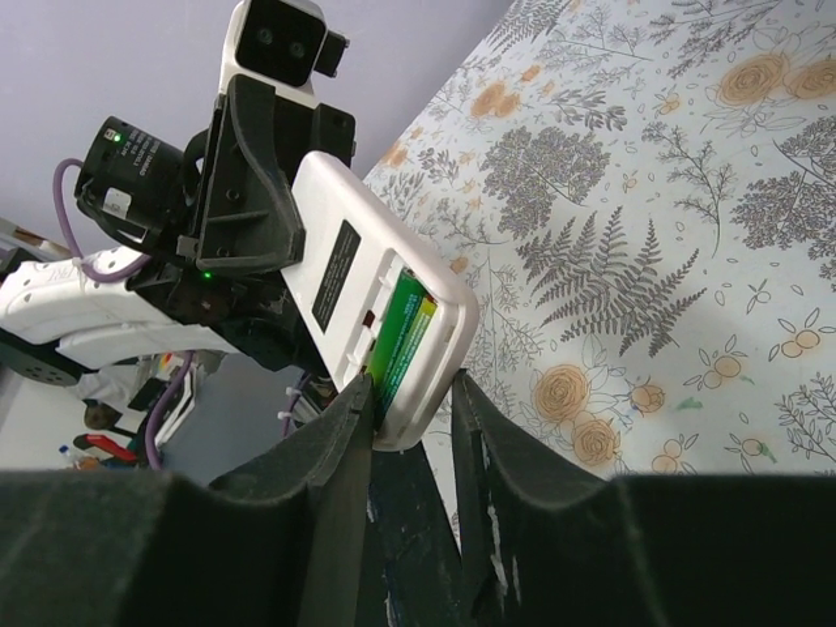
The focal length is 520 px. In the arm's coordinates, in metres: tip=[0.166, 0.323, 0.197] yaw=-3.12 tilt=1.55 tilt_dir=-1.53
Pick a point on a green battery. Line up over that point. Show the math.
Green battery: at (397, 341)
Where the gripper would land: (413, 385)
Offset right in the image ~ 0.005 m (as if seen from straight overhead; perspective puts the point's pixel left of the landing spot)
Offset up in the image ~ 0.007 m
Image right, in the arm's axes = (cos(yaw), sin(yaw)) = (cos(-3.12), sin(-3.12)) = (-1.000, -0.022)
Image up, in the arm's axes = (-sin(yaw), cos(yaw)) = (0.022, -1.000)
Move = offset right * image right + offset up * image up = 0.005 * (-1.000, -0.022) + 0.007 * (0.022, -1.000) = (-0.005, -0.007) m
Target = tip + move = (0.166, 0.323) + (-0.005, -0.007) = (0.161, 0.316) m
Length of the move = sqrt((-0.005)**2 + (-0.007)**2) = 0.009 m
Lined up to begin with (within 0.02 m)? 0.009 < 0.02, so yes
